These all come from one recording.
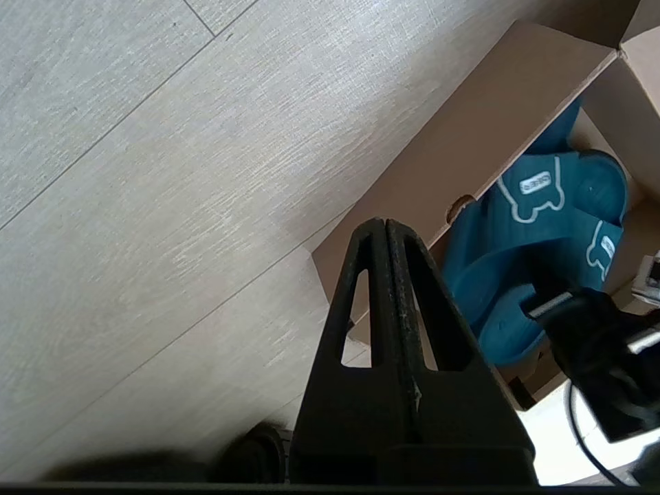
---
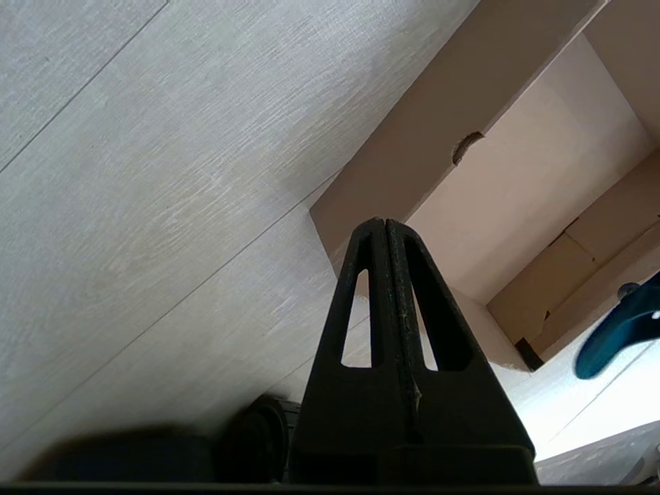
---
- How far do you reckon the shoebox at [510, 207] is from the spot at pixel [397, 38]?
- 0.234 m
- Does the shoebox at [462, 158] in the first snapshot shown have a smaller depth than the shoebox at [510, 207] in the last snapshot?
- yes
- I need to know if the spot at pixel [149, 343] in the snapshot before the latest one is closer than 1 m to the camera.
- yes
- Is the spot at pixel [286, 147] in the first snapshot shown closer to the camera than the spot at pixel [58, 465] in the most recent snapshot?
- yes
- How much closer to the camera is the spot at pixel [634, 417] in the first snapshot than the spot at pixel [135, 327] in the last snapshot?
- 0.110 m
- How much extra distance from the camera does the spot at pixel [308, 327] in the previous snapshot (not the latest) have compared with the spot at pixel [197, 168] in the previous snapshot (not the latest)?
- 0.135 m
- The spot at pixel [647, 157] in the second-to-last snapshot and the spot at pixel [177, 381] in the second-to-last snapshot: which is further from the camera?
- the spot at pixel [177, 381] in the second-to-last snapshot
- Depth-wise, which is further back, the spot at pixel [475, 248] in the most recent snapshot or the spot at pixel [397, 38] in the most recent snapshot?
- the spot at pixel [475, 248] in the most recent snapshot
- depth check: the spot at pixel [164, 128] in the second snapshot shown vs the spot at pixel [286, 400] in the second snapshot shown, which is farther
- the spot at pixel [286, 400] in the second snapshot shown
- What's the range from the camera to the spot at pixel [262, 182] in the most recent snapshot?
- 0.411 m
